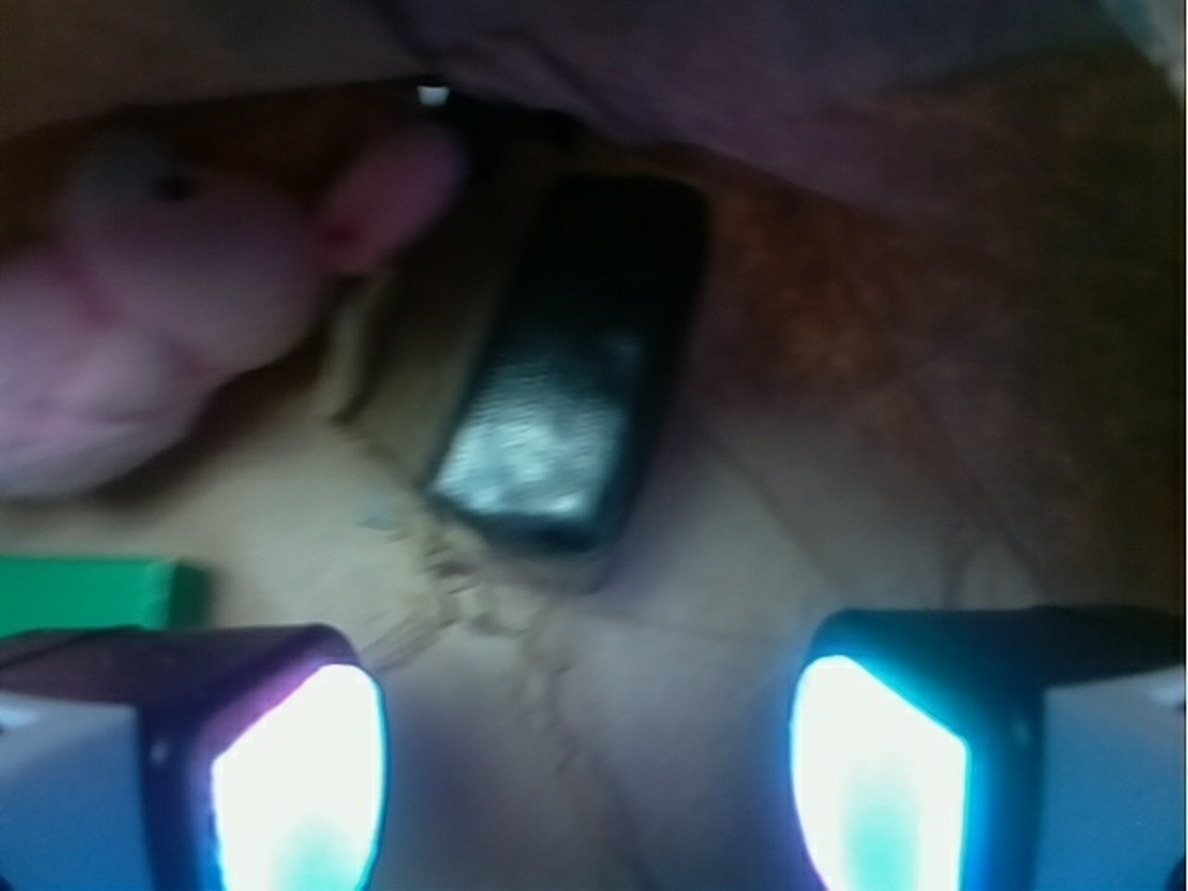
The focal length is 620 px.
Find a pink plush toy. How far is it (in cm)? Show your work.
Pixel: (179, 277)
Edges: (92, 152), (263, 363)
Size in pixels = √((263 − 92)² + (363 − 152)²) = 272 px
Physical size ≈ 4.0 cm
Distance from the camera = focal length × physical size ÷ size in pixels = 620 × 4.0 ÷ 272 = 9.1 cm
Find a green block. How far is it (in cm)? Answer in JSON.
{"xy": [47, 593], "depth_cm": 9.2}
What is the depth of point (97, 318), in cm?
8.5
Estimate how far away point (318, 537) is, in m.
0.107
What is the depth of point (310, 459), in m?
0.110
